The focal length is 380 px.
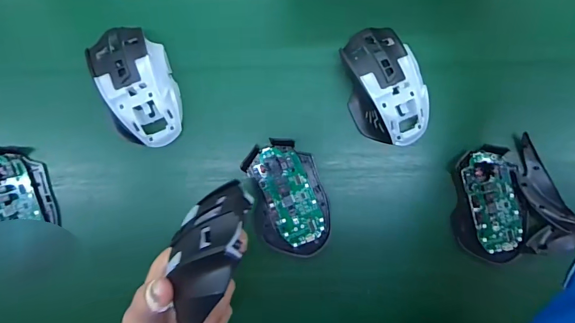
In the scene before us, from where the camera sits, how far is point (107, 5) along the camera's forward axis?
1.455 feet

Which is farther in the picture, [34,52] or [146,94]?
[34,52]

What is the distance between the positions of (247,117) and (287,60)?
9.4 centimetres

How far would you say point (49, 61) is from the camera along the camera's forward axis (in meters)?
0.445

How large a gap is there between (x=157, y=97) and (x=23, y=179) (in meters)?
0.161

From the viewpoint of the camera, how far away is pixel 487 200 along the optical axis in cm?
37.7

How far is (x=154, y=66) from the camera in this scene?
0.358 meters

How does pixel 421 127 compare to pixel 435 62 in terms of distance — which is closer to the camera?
pixel 421 127

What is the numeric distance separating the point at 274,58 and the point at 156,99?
193mm

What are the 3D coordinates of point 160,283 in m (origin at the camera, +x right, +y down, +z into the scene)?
(-0.074, 0.071, 0.223)

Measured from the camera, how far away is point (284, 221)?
1.236 ft

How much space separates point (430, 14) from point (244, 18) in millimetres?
219

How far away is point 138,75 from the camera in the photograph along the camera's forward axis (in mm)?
351

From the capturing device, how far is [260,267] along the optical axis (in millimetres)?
537

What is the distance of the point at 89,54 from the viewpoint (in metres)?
0.364

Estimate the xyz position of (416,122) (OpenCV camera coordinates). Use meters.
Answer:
(0.127, -0.039, 0.377)

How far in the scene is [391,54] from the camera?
1.172 feet

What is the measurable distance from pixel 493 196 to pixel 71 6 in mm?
502

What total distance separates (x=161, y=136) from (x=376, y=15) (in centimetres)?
29.4

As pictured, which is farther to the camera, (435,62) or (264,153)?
(435,62)

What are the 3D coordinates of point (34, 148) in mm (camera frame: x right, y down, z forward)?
(-258, -13, 390)
